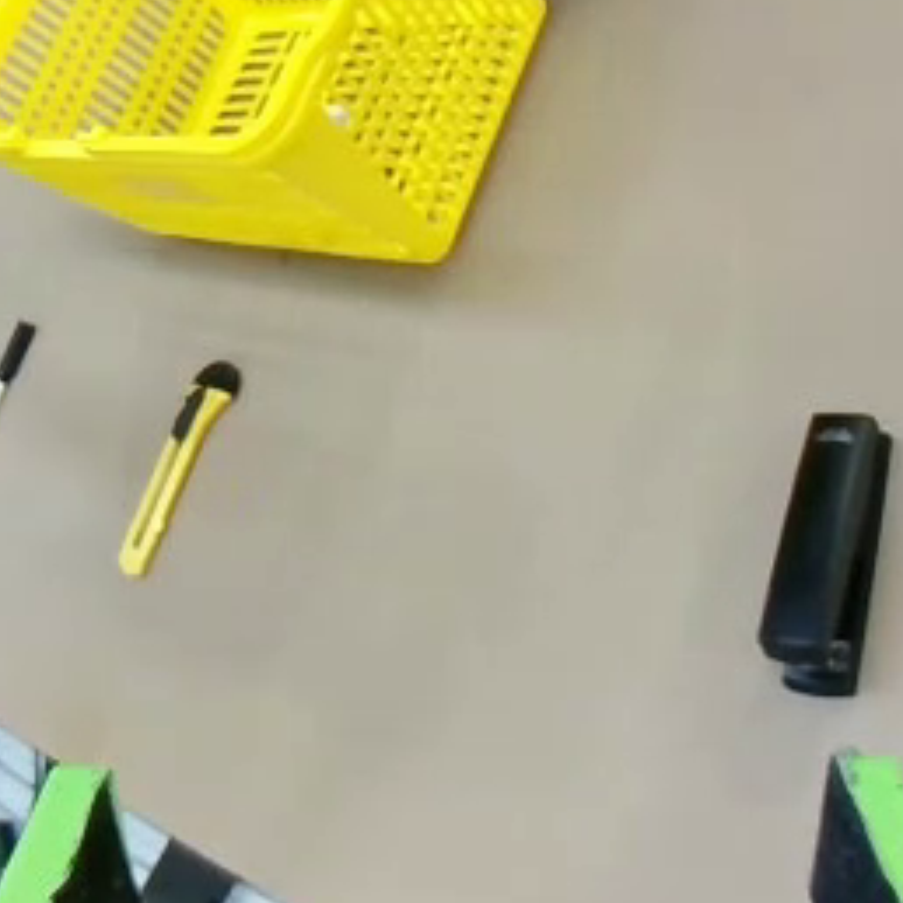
(1) Compare the depth of the basket at pixel column 250, row 19 and the stapler at pixel column 831, row 547. Which is farther?
Solution: the basket
(2) How far are the stapler at pixel column 831, row 547 and the basket at pixel column 250, row 19 from each other? Roughly is fine.
Solution: around 62 centimetres
(3) What width must the gripper clear to close on the stapler at pixel column 831, row 547? Roughly is fine.
Solution: around 4 centimetres
(4) The length of the stapler at pixel column 831, row 547 is what? Roughly is fine.
Solution: around 12 centimetres
